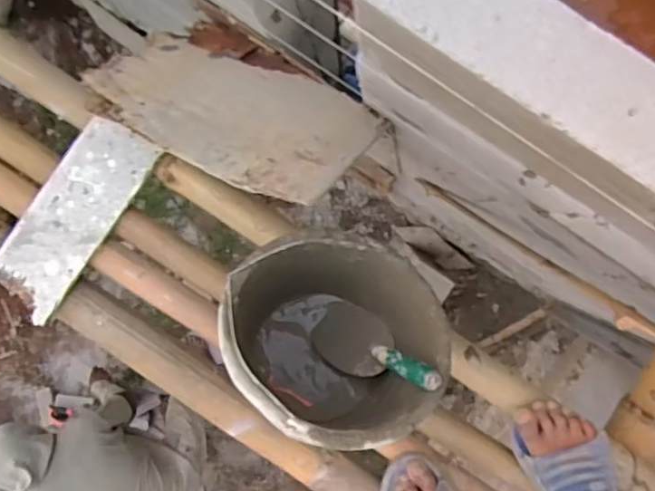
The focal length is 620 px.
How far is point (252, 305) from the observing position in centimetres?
92.1

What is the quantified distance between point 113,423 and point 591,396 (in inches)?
77.04

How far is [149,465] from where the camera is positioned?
95.07 inches

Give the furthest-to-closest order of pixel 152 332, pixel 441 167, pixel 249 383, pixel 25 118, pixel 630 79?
pixel 25 118 → pixel 441 167 → pixel 152 332 → pixel 249 383 → pixel 630 79

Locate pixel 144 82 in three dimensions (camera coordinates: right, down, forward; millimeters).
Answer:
(-249, -221, 847)

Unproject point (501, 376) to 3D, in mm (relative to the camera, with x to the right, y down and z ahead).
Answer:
(261, 197, 925)

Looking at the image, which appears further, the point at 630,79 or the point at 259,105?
the point at 259,105

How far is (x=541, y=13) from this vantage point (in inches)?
16.96

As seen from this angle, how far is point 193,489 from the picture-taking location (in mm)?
2543

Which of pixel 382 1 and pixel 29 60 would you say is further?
pixel 29 60

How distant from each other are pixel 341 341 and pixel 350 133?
0.315 metres

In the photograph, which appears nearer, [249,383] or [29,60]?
[249,383]

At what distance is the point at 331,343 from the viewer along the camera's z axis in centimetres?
94.7

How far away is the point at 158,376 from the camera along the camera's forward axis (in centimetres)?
94.8

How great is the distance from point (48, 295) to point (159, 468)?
171.3 centimetres

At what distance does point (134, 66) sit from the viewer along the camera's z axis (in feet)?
2.859

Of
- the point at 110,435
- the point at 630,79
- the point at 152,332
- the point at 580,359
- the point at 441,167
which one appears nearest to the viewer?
the point at 630,79

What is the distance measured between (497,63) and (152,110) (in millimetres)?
507

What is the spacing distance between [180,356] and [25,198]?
34.1 centimetres

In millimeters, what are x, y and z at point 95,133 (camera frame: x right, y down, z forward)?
(-350, -169, 943)

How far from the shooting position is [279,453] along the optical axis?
0.949 meters

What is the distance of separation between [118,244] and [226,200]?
0.587ft

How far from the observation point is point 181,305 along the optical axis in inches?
36.91
